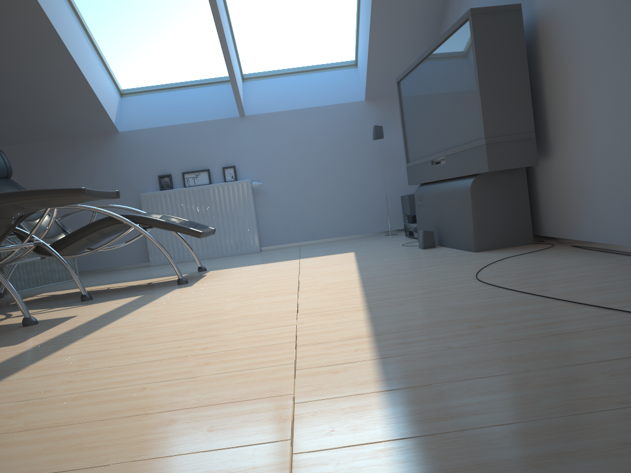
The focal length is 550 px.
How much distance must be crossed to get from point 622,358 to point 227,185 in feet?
16.5

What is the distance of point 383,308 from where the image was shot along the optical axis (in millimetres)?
2123

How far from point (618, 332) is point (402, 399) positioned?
0.67 meters

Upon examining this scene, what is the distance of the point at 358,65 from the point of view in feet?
20.3

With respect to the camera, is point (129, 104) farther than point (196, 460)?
Yes

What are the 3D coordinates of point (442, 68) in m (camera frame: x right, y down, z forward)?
(0.87, -1.16, 3.76)

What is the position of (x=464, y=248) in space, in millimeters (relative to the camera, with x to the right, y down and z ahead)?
(994, 80, 3649)

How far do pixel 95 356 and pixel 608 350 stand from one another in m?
1.61

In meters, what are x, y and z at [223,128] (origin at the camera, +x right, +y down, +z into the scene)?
(-1.01, -1.19, 6.00)

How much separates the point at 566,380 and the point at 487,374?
168mm

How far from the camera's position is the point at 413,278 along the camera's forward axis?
108 inches

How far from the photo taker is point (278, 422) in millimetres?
1122

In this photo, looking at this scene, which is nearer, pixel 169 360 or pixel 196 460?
pixel 196 460

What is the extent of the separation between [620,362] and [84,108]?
218 inches

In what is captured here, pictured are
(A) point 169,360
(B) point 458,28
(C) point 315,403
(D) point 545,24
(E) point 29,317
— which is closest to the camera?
(C) point 315,403

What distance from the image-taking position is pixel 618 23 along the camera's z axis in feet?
8.09

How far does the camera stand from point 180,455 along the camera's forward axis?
3.36 ft

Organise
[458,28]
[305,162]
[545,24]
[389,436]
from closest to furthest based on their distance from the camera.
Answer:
[389,436] → [545,24] → [458,28] → [305,162]

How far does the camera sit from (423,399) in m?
1.14

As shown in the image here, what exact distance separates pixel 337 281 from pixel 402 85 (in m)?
2.38

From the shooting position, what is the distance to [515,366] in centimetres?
127

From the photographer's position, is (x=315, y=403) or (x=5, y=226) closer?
(x=315, y=403)

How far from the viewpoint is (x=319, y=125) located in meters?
6.03
